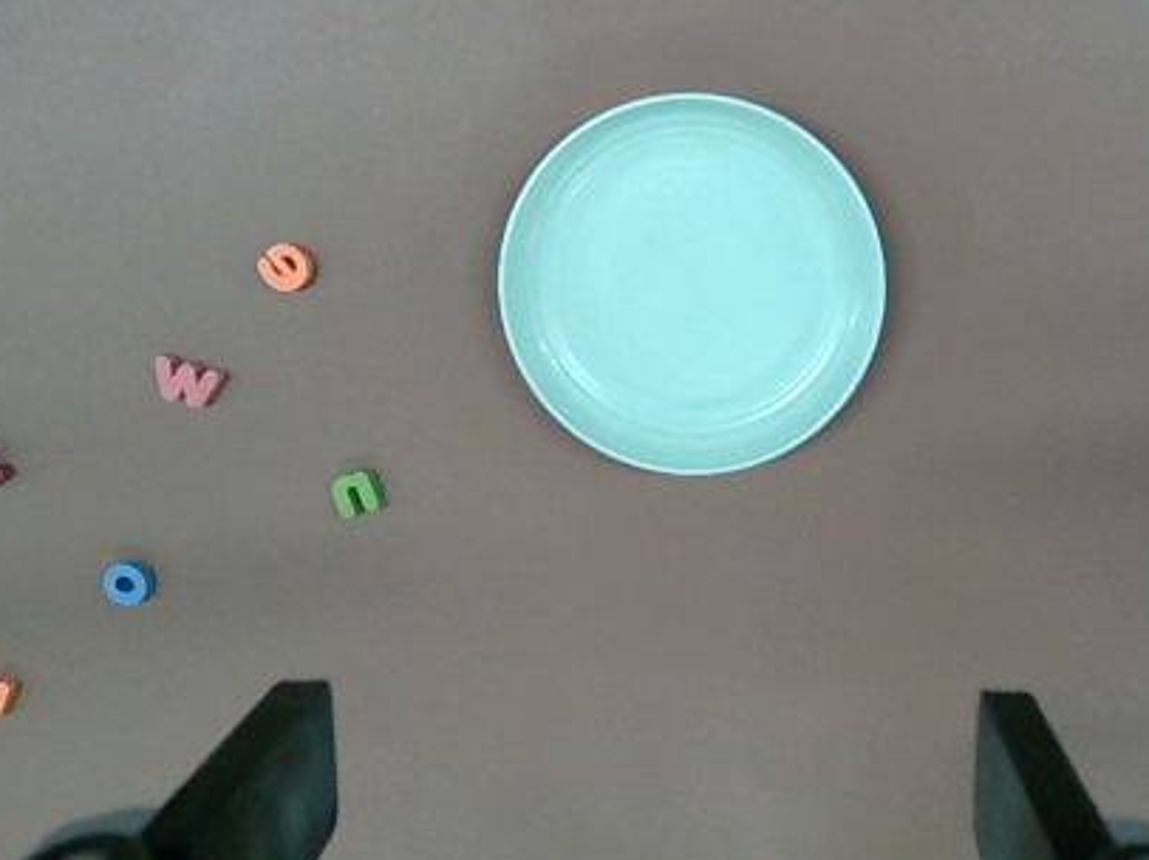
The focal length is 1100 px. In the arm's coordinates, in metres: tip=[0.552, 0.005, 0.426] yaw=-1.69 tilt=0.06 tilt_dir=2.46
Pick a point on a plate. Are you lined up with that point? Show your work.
Plate: at (689, 267)
Where the gripper would land: (736, 292)
Offset right in the picture ~ -0.025 m
Offset up in the picture ~ 0.014 m
Picture right, in the arm's axes = (cos(yaw), sin(yaw)) = (cos(-1.69), sin(-1.69)) = (-0.119, -0.993)
Picture up, in the arm's axes = (-sin(yaw), cos(yaw)) = (0.993, -0.119)
Move = offset right * picture right + offset up * picture up = -0.025 * (-0.119, -0.993) + 0.014 * (0.993, -0.119) = (0.017, 0.023) m
Target = tip + move = (0.552, 0.005) + (0.017, 0.023) = (0.569, 0.028) m
Distance to move = sqrt(0.017**2 + 0.023**2) = 0.029 m
Lined up (within 0.02 m)? 0.029 >= 0.02, so no
